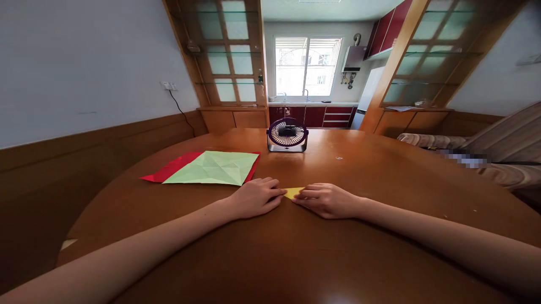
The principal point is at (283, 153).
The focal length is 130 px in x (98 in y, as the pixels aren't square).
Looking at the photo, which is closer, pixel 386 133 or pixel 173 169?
pixel 173 169

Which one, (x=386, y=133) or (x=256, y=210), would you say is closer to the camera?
(x=256, y=210)

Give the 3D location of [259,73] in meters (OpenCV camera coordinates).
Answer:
(-0.274, -1.235, 1.565)

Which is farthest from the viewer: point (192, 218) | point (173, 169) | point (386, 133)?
point (386, 133)

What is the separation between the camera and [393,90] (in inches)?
66.20

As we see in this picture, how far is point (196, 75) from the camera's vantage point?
161.2cm

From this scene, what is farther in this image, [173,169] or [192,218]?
[173,169]

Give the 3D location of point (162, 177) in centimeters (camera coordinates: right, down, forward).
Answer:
(-34.9, 9.4, 39.0)

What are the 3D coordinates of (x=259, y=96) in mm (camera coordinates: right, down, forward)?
(-309, -1008, 1806)

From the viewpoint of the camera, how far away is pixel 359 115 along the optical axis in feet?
8.097

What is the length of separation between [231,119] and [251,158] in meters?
1.494

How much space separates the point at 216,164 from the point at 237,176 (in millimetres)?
127

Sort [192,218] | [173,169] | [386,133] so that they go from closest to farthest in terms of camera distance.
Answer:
[192,218]
[173,169]
[386,133]

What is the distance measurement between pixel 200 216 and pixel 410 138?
1897 mm

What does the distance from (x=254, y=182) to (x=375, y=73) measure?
328.8cm

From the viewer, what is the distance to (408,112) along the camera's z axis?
1.666m

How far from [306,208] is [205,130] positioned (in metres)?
2.053

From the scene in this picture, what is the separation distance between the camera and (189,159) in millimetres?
495

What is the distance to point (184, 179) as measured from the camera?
0.371 metres

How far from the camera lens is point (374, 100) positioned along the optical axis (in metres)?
1.780

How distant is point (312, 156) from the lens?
601mm

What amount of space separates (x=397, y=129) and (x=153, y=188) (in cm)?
234.7

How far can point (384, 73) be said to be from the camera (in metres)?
1.644
